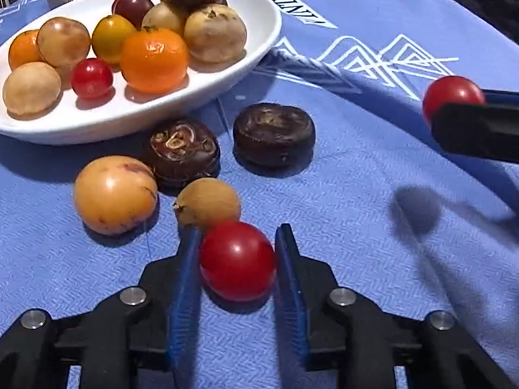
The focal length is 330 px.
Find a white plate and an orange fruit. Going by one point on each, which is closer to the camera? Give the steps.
White plate: at (120, 115), depth ≈ 15.5 cm
Orange fruit: at (153, 62), depth ≈ 19.5 cm
Depths: 15.5 < 19.5
Closer to the camera: white plate
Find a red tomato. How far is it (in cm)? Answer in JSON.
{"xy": [236, 256], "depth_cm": 11.4}
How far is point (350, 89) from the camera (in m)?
0.214
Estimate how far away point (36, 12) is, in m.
0.378
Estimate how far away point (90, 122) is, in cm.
15.2
